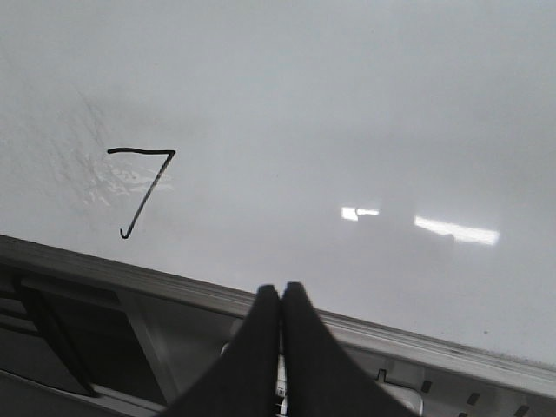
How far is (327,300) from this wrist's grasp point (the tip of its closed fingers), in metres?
0.189

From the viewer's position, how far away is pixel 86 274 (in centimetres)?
34.3

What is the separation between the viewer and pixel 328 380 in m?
0.070

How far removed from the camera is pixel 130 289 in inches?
13.23

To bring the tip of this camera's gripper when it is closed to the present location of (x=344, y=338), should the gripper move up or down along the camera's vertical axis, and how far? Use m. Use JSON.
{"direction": "down", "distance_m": 0.064}

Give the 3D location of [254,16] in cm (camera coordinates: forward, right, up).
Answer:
(30.6, -2.0, 13.0)

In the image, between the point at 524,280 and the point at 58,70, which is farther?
the point at 58,70

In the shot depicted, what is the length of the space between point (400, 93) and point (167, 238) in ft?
0.657

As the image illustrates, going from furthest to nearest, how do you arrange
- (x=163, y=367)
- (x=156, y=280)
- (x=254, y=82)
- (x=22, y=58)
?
1. (x=163, y=367)
2. (x=22, y=58)
3. (x=156, y=280)
4. (x=254, y=82)

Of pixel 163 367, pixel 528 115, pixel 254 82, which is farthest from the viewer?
pixel 163 367

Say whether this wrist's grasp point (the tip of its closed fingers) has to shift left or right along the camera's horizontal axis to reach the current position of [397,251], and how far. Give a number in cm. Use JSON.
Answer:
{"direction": "right", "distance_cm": 7.7}

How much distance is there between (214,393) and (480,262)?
249 millimetres

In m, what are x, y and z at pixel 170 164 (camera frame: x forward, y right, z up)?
(0.327, -0.085, 0.027)

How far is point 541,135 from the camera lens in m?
0.263

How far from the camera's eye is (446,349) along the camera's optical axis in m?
0.280

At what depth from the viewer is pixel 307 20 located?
296 mm

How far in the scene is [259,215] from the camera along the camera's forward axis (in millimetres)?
310

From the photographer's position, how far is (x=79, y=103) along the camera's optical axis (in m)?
0.346

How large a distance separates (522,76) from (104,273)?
0.328m

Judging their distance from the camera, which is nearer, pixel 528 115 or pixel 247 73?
pixel 528 115

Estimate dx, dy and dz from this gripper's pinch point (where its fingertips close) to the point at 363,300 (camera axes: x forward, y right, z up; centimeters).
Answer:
(17.6, 5.6, -3.7)

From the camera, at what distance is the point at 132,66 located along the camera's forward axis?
332mm

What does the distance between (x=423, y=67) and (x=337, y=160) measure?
8.1 centimetres

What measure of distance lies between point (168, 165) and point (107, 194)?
5.8 centimetres

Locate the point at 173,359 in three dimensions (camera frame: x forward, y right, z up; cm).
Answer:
(50.6, -12.8, -18.9)

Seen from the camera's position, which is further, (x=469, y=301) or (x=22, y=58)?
(x=22, y=58)

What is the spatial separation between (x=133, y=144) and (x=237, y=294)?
0.142 meters
